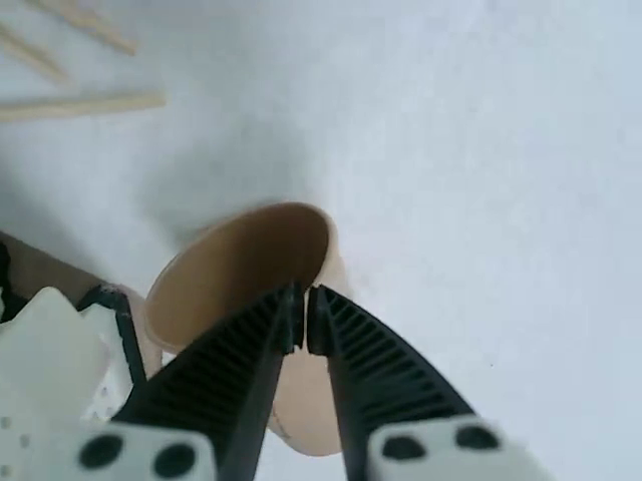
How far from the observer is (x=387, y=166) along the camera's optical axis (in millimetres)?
187

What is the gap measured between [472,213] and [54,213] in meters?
0.18

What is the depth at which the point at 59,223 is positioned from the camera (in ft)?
0.62

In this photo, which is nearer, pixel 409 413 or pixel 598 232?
pixel 409 413

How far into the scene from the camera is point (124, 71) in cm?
16.6

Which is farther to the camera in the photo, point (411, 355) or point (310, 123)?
point (310, 123)

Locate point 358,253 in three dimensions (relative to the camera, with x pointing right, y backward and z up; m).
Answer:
(0.013, -0.202, -0.005)

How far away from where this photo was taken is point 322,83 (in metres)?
0.17

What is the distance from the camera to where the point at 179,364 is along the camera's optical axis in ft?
0.32

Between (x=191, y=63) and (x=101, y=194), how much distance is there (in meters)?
0.07

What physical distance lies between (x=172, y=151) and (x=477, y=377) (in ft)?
0.60

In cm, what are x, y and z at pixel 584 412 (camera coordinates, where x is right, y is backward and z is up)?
(13.9, -24.8, -9.4)

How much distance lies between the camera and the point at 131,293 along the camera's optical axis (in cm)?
20.3

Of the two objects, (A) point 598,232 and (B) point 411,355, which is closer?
(B) point 411,355

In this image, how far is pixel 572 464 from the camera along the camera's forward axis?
26.5 centimetres

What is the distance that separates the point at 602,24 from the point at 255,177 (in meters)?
0.14

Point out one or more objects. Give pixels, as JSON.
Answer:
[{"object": "tilted cup", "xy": [242, 265]}]

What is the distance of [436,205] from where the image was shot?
19.5cm
